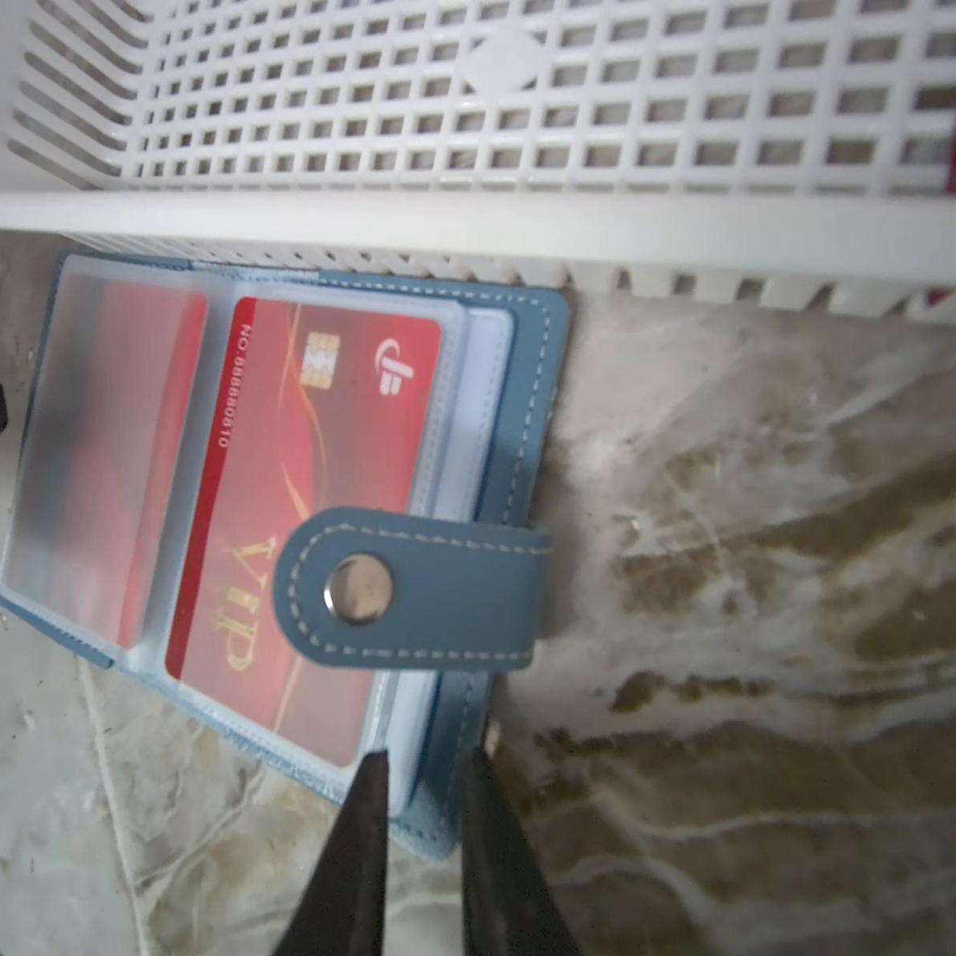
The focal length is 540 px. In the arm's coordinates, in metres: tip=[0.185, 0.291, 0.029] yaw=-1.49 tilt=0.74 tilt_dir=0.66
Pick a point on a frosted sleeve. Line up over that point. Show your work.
Frosted sleeve: pixel (118, 431)
Where the gripper would land: (435, 766)
Error right in the picture ≈ -0.086 m
Error up in the picture ≈ 0.066 m
Picture right, in the arm's axes = (cos(yaw), sin(yaw)) = (cos(-1.49), sin(-1.49)) = (0.081, -0.997)
Picture up, in the arm's axes = (-sin(yaw), cos(yaw)) = (0.997, 0.081)
Move = error right * picture right + error up * picture up = -0.086 * (0.081, -0.997) + 0.066 * (0.997, 0.081) = (0.059, 0.091) m
New position = tip + move = (0.185, 0.291) + (0.059, 0.091) = (0.244, 0.382) m
Distance to move = sqrt(0.059^2 + 0.091^2) = 0.108 m
Lined up to begin with (within 0.02 m)? 0.108 >= 0.02, so no
